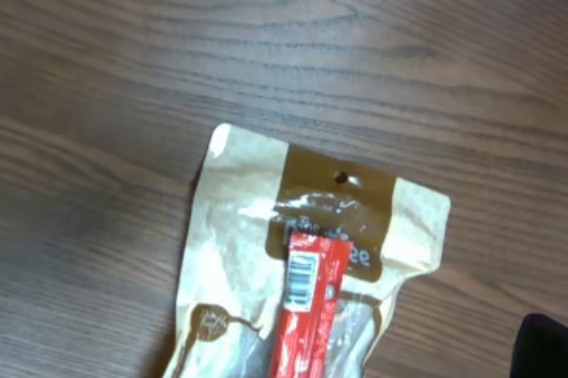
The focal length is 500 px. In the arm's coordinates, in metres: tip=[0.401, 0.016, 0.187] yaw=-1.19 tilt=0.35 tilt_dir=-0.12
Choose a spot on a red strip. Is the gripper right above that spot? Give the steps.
Red strip: at (314, 326)
Spot straight below the gripper: (180, 173)
Offset right in the image ≈ 0.068 m
Offset up in the image ≈ -0.080 m
Image right, in the arm's axes = (cos(yaw), sin(yaw)) = (cos(-1.19), sin(-1.19)) = (0.372, -0.928)
Image up, in the arm's axes = (-sin(yaw), cos(yaw)) = (0.928, 0.372)
Move = offset right × image right + offset up × image up = 0.068 × (0.372, -0.928) + (-0.080) × (0.928, 0.372) = (-0.049, -0.093) m
New position = tip + move = (0.401, 0.016) + (-0.049, -0.093) = (0.352, -0.077) m
Distance to move = √((-0.049)² + (-0.093)²) = 0.105 m
Lined up (within 0.02 m)? 0.105 ≥ 0.02, so no
